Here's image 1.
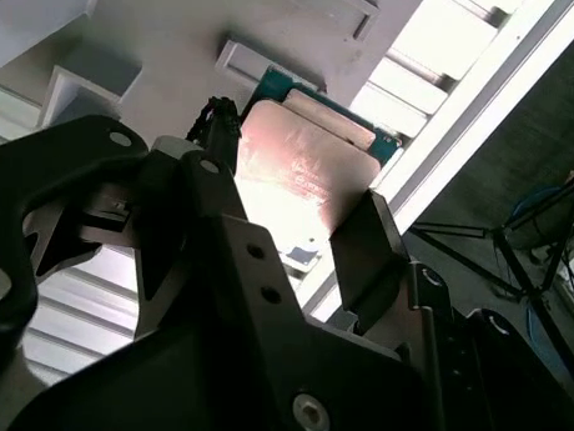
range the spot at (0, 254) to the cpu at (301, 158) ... 0.092 m
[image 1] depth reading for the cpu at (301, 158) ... 0.146 m
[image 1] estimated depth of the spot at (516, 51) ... 0.263 m
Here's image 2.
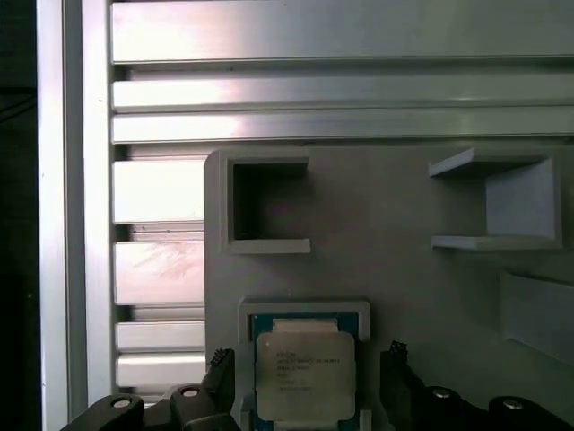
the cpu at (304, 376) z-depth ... 0.152 m
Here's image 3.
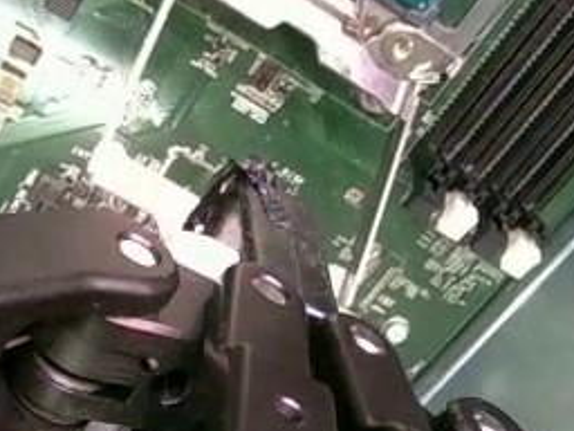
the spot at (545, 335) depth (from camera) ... 0.230 m
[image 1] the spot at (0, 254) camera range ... 0.070 m
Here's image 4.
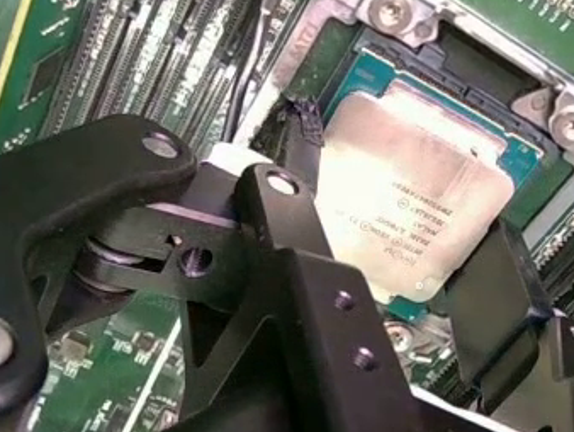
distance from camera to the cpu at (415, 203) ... 0.150 m
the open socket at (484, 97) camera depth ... 0.144 m
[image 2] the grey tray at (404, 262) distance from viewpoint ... 0.169 m
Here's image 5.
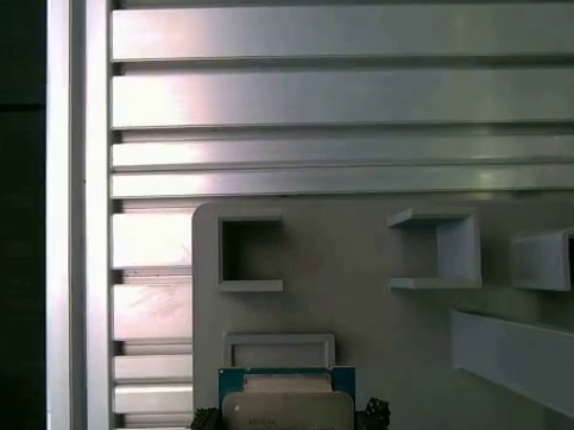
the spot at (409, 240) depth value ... 0.264 m
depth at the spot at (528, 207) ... 0.272 m
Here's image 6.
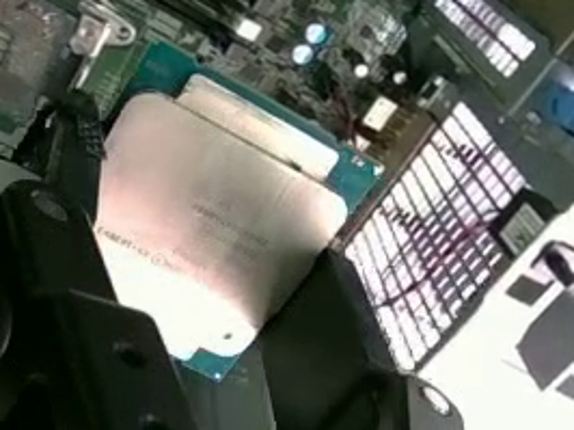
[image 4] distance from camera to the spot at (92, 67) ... 0.150 m
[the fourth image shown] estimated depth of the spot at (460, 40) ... 0.139 m
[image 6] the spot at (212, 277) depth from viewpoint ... 0.155 m
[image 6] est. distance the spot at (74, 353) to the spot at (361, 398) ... 0.060 m
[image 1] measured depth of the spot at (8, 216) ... 0.076 m
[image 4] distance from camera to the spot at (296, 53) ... 0.145 m
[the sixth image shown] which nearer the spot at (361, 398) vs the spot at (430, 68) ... the spot at (361, 398)
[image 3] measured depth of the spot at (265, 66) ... 0.214 m
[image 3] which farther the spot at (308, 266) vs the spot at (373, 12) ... the spot at (373, 12)
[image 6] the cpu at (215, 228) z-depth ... 0.151 m
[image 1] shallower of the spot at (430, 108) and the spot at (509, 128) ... the spot at (430, 108)
